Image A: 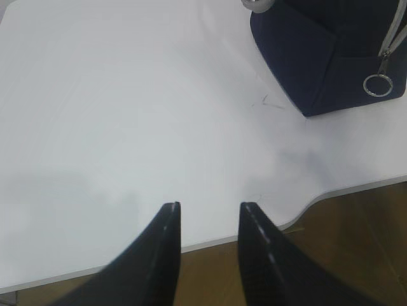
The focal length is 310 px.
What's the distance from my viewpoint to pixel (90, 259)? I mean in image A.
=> around 35.2cm
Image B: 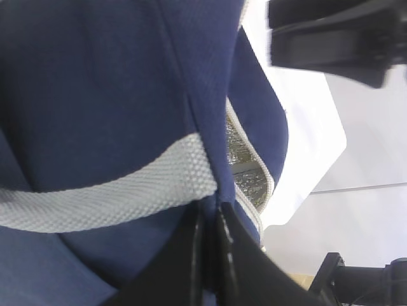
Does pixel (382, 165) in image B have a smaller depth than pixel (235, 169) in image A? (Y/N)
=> N
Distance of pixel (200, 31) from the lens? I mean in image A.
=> around 58.9cm
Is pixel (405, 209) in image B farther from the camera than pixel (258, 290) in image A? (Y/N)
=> Y
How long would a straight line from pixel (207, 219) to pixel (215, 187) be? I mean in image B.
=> around 1.1cm
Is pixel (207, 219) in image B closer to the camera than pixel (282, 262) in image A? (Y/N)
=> N
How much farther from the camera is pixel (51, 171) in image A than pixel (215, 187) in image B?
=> 31.9cm
